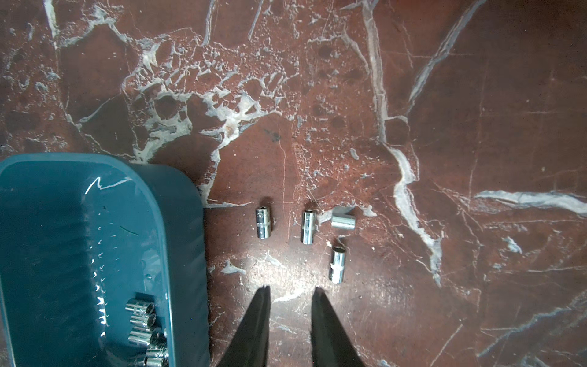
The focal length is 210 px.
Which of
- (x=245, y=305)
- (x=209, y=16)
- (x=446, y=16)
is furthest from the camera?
(x=245, y=305)

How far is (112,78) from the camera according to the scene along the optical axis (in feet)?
0.668

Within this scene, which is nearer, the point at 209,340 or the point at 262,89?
the point at 262,89

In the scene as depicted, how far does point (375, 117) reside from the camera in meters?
0.164

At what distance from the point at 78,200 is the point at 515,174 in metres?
0.390

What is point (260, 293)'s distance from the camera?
89 mm

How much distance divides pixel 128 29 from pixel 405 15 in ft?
0.798

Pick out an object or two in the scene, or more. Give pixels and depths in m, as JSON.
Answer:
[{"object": "box", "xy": [184, 222], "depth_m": 0.158}]

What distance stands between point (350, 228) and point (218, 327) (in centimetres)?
16.9

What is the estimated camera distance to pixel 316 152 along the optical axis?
0.578ft

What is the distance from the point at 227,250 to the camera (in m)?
0.203

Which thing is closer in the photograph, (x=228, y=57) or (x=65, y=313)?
(x=228, y=57)

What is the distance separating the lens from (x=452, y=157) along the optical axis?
6.21 inches

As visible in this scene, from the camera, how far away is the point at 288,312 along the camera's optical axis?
0.653ft

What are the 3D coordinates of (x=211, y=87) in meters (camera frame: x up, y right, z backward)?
(0.079, -0.070, -0.186)

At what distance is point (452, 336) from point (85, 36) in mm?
427

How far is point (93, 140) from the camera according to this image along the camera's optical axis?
217 millimetres

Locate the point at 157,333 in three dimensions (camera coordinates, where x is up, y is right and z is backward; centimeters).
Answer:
(-15.3, -14.1, -22.1)
